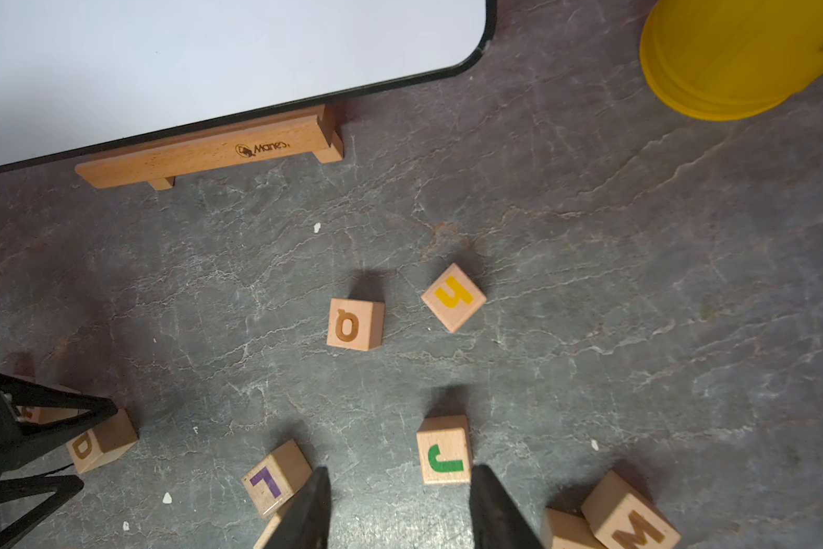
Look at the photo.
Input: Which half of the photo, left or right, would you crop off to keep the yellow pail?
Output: left
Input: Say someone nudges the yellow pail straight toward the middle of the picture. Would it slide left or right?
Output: left
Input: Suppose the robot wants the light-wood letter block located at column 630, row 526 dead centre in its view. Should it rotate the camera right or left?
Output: right
